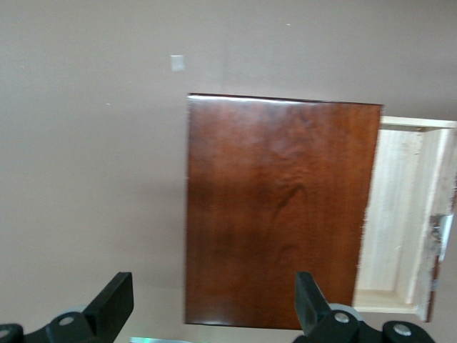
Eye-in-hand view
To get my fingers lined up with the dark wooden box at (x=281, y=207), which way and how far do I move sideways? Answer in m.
0.081 m to the right.
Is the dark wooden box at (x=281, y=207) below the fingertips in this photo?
No.
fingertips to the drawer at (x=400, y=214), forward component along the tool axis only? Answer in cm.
I'd say 31.7 cm.
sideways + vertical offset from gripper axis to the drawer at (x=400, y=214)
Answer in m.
Shift 0.307 m to the right and 0.035 m down.
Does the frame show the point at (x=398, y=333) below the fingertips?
Yes.
